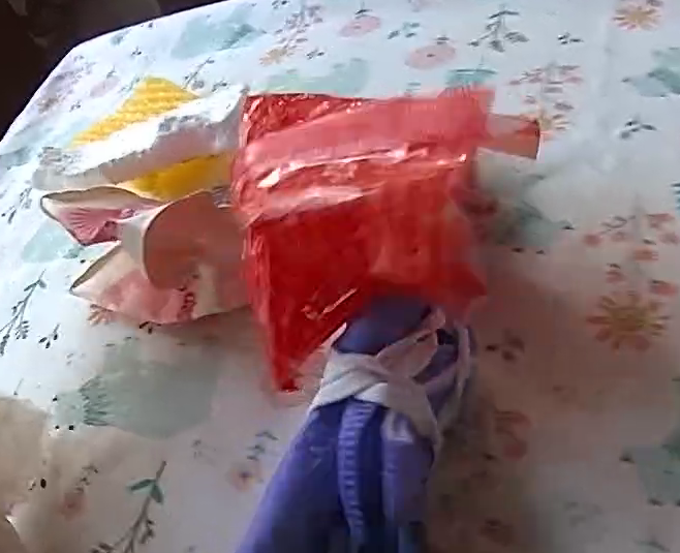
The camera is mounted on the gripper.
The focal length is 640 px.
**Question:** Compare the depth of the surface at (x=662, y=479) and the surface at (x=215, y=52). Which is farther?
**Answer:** For the surface at (x=662, y=479) versus the surface at (x=215, y=52), the deeper object is the surface at (x=215, y=52).

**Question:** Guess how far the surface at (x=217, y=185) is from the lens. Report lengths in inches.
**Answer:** The photo places the surface at (x=217, y=185) at a depth of 10 inches.

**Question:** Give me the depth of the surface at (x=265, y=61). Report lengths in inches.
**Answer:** The surface at (x=265, y=61) has a depth from the camera of 13 inches.

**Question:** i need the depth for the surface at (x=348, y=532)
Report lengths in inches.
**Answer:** The surface at (x=348, y=532) appears at a camera distance of 5 inches.

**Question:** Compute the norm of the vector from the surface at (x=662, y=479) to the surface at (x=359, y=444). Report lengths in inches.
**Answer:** The 3D distance between the surface at (x=662, y=479) and the surface at (x=359, y=444) comes to 3 inches.

